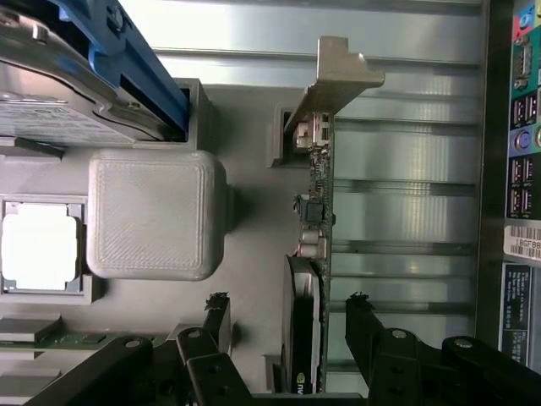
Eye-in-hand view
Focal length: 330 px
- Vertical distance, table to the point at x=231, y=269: 0.0 cm
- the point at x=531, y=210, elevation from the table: 3.6 cm
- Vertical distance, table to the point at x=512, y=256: 2.4 cm
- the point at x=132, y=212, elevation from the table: 14.2 cm
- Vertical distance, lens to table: 21.3 cm
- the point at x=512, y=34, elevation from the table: 2.0 cm
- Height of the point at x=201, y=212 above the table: 14.2 cm
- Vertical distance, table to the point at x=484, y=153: 1.7 cm
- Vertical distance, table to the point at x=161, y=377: 12.2 cm
